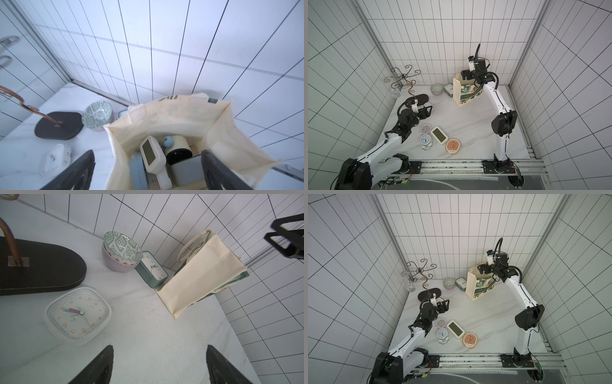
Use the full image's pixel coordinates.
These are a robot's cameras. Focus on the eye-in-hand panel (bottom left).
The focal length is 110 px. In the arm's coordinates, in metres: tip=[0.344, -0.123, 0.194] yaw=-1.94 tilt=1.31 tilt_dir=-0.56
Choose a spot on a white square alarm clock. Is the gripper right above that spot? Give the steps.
White square alarm clock: pixel (77, 315)
Spot straight below the gripper: (101, 376)
Gap right in the picture ≈ -0.081 m
Gap up in the picture ≈ 0.076 m
Picture right, in the arm's axes = (cos(yaw), sin(yaw)) = (cos(-1.94), sin(-1.94)) = (-0.361, -0.933)
Picture up, in the arm's axes = (-sin(yaw), cos(yaw)) = (0.933, -0.361)
Move = gap right · picture right + gap up · picture up = -0.081 · (-0.361, -0.933) + 0.076 · (0.933, -0.361) = (0.100, 0.048) m
Target = tip + move = (0.344, -0.123) + (0.100, 0.048) = (0.444, -0.075) m
Length of the move = √(0.100² + 0.048²) = 0.111 m
Lined up (within 0.02 m)? 0.111 ≥ 0.02, so no
